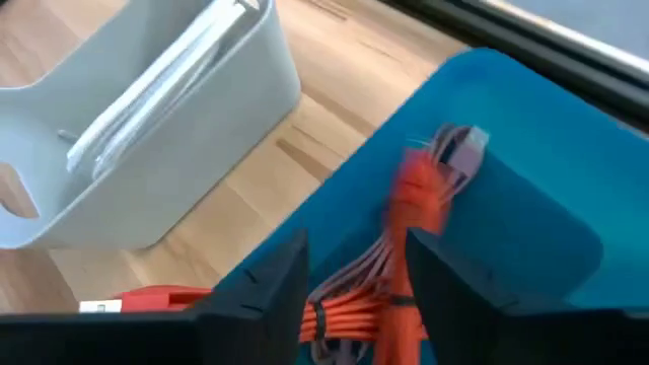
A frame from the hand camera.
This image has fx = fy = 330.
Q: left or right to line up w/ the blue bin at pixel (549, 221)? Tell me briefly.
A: Right, no doubt.
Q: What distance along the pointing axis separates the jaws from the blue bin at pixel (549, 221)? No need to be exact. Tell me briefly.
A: 6 cm.
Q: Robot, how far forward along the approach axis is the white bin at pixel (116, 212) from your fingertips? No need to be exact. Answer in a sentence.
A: The white bin at pixel (116, 212) is 7 cm ahead.
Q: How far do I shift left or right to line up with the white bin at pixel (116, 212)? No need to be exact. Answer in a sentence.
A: It's 13 cm to the left.
